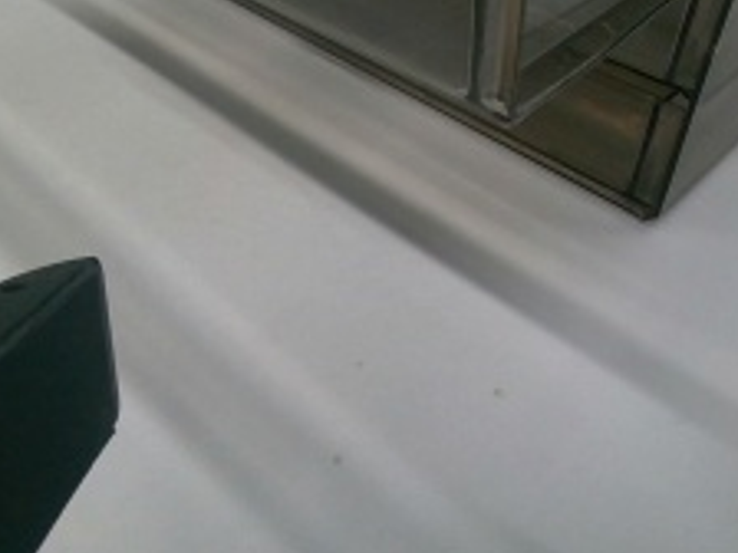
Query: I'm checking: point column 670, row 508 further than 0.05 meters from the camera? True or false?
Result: True.
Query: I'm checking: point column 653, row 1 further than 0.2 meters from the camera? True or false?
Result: False.
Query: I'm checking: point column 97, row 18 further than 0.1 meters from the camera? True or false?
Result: True.
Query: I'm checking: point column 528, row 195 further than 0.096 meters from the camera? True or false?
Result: True.
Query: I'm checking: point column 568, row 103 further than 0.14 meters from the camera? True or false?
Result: True.
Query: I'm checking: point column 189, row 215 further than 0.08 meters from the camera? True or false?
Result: True.
